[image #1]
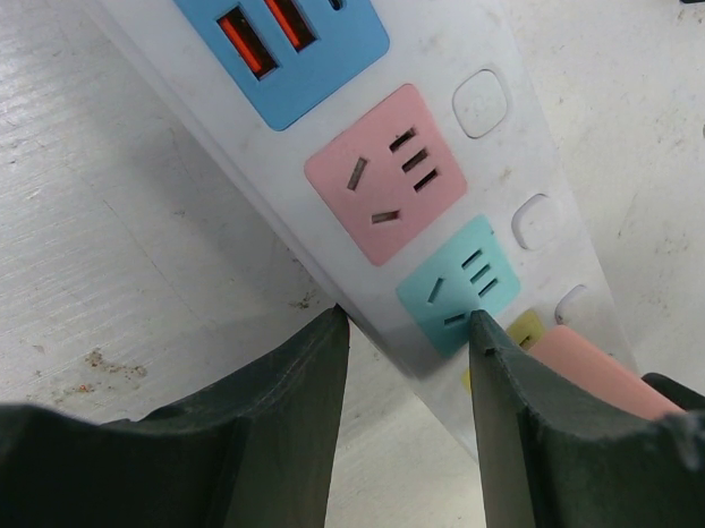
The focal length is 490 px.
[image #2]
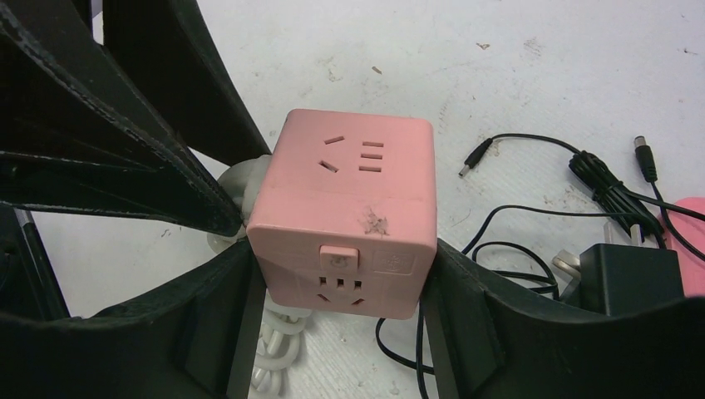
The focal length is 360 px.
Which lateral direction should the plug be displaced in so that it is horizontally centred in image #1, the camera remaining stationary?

left

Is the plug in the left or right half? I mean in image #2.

right

